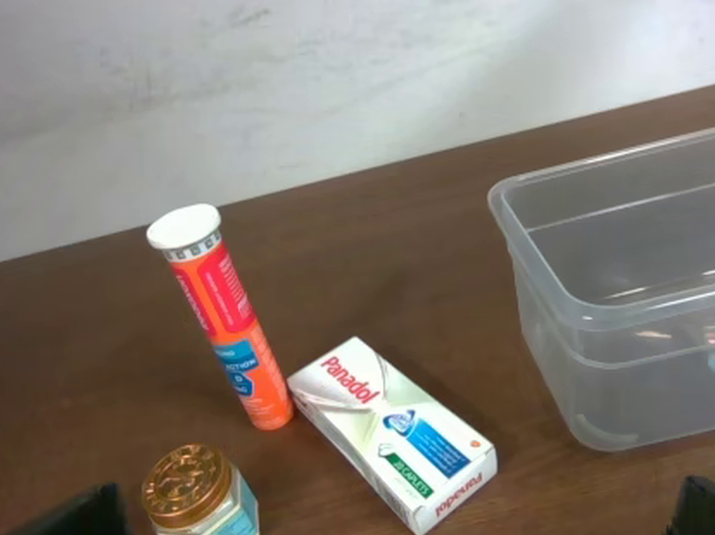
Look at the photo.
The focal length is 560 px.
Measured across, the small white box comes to 5.1 cm.
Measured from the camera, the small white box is 26.7 cm away.
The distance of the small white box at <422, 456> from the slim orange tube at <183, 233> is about 15.1 cm.
